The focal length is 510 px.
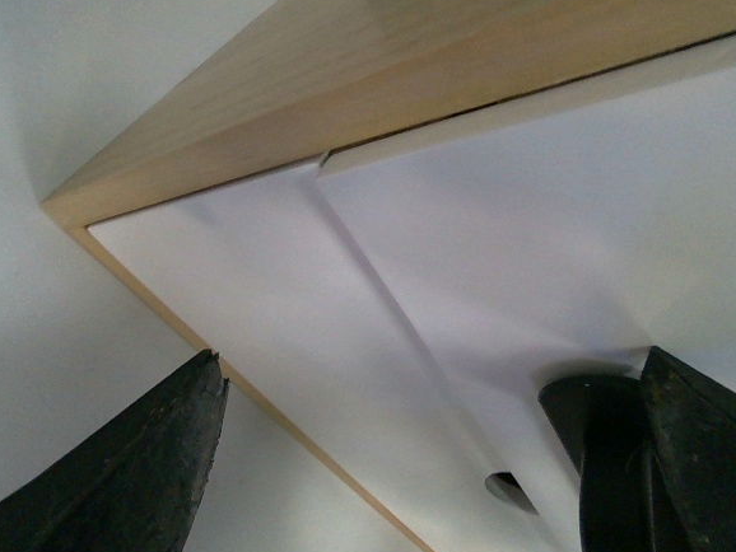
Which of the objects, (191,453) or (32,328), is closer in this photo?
(191,453)

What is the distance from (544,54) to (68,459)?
0.085 metres

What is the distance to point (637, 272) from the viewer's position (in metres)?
0.082

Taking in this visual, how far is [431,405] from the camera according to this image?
0.150 m

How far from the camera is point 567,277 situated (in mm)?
87

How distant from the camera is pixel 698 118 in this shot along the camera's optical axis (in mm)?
61

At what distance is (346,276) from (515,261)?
0.042 metres

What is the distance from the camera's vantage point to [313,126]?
0.089 metres

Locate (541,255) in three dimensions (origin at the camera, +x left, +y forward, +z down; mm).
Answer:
(-30, 85, -4)

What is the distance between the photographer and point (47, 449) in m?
0.157

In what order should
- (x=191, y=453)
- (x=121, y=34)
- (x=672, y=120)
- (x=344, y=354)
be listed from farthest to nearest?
(x=121, y=34) > (x=344, y=354) > (x=191, y=453) > (x=672, y=120)

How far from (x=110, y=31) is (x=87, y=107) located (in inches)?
1.33

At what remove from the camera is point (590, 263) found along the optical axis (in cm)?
8.4

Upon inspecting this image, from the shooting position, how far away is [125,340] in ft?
0.589

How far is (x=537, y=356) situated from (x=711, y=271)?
3.8cm

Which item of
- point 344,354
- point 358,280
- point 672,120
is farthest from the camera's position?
point 344,354

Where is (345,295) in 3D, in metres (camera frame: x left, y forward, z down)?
(0.005, 0.123, 0.005)

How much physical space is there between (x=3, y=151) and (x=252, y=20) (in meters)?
0.139

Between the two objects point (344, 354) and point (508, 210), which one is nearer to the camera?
point (508, 210)

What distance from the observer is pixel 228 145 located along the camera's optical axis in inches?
4.05

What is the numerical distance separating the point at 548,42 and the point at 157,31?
189 millimetres

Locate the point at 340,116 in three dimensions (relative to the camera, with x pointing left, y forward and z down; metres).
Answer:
(0.005, 0.085, -0.027)

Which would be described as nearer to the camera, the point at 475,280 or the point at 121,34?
the point at 475,280
